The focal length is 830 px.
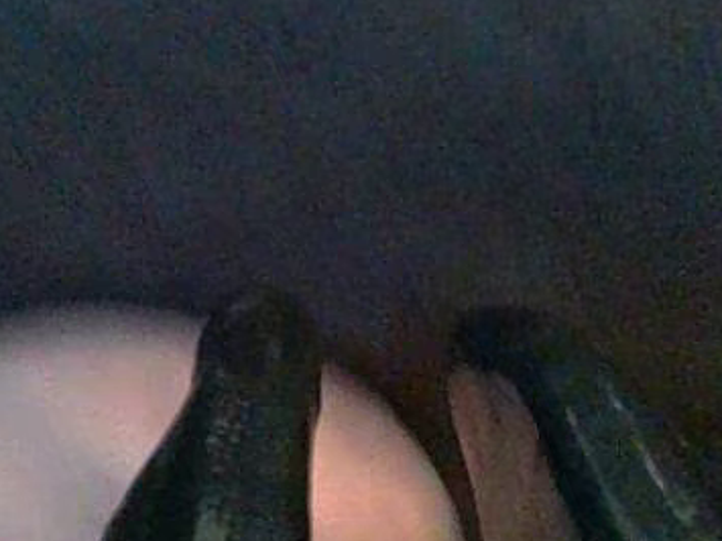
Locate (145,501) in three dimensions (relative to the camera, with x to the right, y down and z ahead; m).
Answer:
(-0.017, 0.018, 0.062)

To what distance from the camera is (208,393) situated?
0.07 metres

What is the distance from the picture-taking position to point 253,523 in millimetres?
61

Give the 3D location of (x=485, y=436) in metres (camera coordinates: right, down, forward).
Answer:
(0.013, 0.017, 0.087)

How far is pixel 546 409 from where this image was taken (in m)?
0.07

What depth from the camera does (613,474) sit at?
0.215 ft

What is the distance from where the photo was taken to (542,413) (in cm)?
7.3

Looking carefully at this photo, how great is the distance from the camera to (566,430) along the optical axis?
0.229 ft

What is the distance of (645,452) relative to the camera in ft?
0.22

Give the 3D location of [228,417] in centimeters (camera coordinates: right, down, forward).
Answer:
(-1.1, 1.3, 7.0)

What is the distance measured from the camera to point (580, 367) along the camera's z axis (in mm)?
78

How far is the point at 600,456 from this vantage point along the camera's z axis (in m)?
0.07
